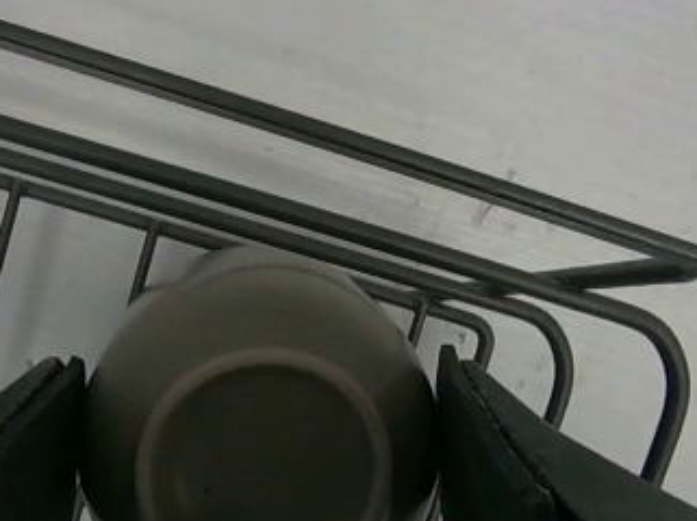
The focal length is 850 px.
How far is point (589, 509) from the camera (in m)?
0.08
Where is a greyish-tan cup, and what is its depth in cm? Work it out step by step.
Location: (261, 461)
Endpoints: (83, 484), (435, 454)
Apparent size = √((435 − 83)² + (484 − 454)²) = 353 px
Actual size ≈ 5.6 cm
Distance from the camera = focal length × actual size ÷ apparent size = 850 × 5.6 ÷ 353 = 13.5 cm
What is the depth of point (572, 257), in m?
0.21
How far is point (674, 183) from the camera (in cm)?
20.9
